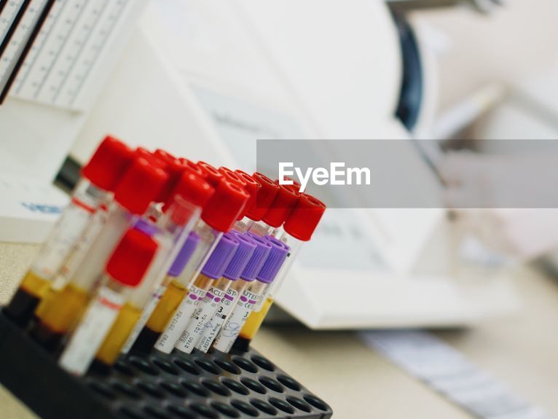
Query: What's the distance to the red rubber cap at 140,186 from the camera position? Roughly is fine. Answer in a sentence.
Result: The depth of the red rubber cap at 140,186 is 50 centimetres.
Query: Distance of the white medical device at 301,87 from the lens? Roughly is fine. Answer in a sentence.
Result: The distance between the lens and the white medical device at 301,87 is 89 centimetres.
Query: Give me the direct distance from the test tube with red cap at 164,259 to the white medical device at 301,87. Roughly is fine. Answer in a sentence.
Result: The distance separating the test tube with red cap at 164,259 and the white medical device at 301,87 is roughly 38 centimetres.
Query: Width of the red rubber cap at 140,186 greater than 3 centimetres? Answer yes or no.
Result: No
